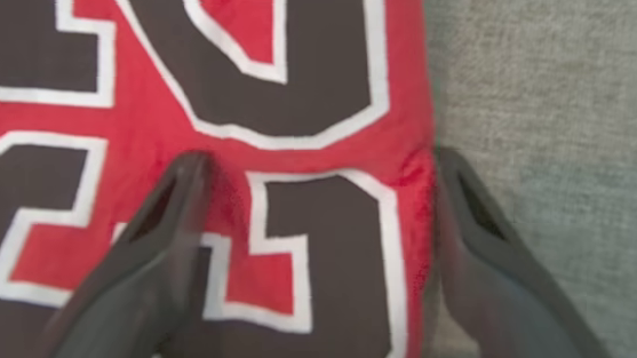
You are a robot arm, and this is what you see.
In this photo, does the spot at (541, 76) lie less than 5 inches from the point the shot was taken from? Yes or no? -> yes
What is the depth value of the spot at (470, 87)? Answer in inches. Leave out the unit. -> 3.7
How far does the spot at (611, 56) lie from the point of view of this shot? Answer in inches. Leave out the unit. -> 3.5
Q: distance between the spot at (491, 204) and the spot at (611, 56)? Answer in inches. Leave out the unit. -> 1.2
How far from the camera would you say the spot at (491, 204) is? Answer in inches. Leave out the unit. -> 3.3
